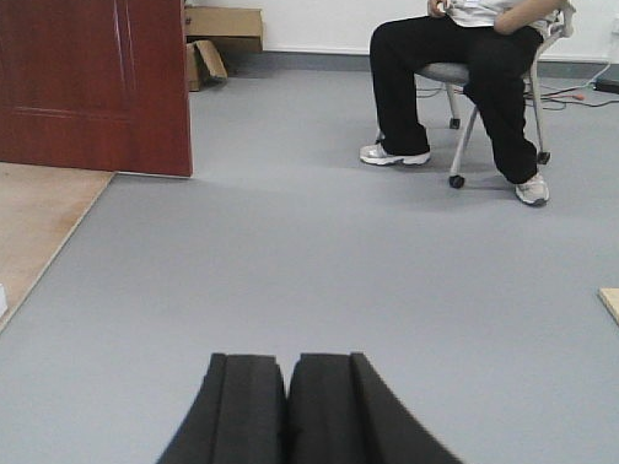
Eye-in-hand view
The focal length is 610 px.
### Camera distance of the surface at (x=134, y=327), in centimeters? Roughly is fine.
155

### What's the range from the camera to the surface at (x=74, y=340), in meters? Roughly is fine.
1.49

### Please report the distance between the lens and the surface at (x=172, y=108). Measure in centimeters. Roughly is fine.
219

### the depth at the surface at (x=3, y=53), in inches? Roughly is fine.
85

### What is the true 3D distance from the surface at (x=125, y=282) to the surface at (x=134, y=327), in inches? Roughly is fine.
8

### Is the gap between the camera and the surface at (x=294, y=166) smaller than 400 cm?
Yes

